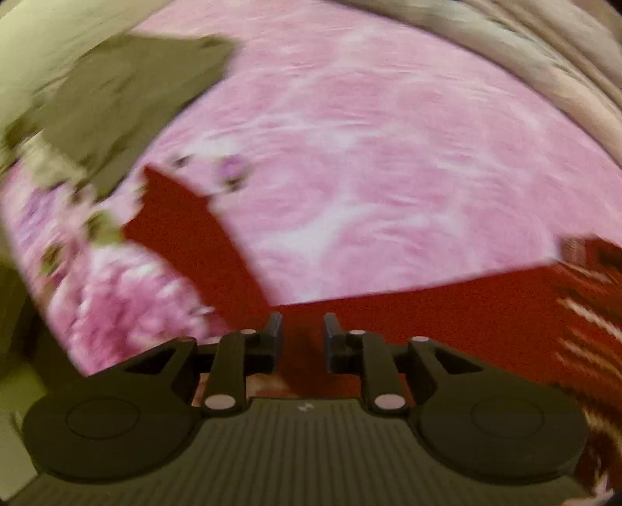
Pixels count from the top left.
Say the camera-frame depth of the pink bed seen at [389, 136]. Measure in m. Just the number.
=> 0.316
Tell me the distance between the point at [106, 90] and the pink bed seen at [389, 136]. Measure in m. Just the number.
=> 0.412
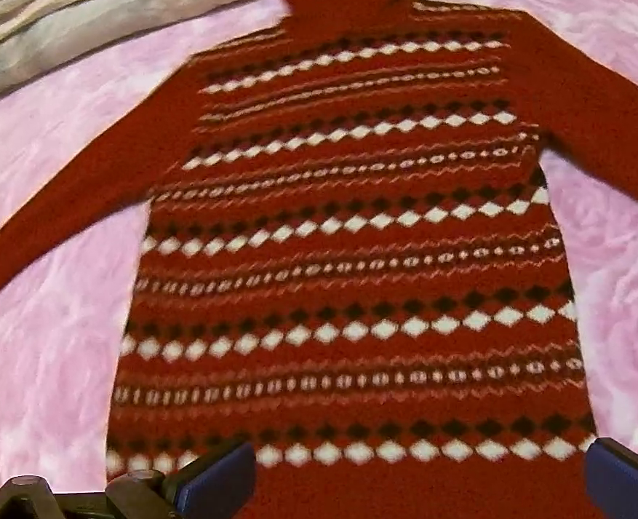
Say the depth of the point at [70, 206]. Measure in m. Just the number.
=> 0.591
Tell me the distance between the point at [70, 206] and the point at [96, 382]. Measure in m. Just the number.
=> 0.220
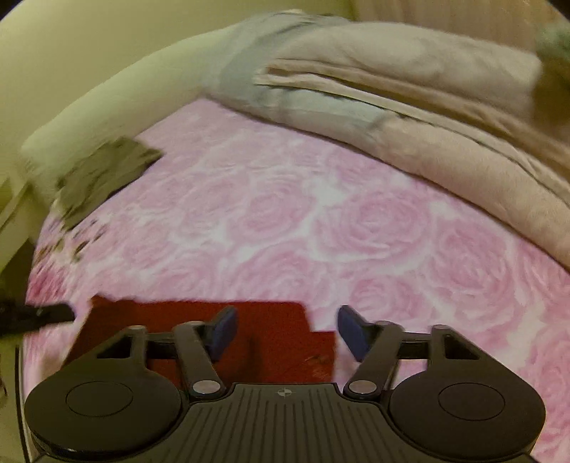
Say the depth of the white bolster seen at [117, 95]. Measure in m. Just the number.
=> 0.733
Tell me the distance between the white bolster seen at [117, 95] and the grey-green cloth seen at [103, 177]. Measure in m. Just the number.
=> 0.417
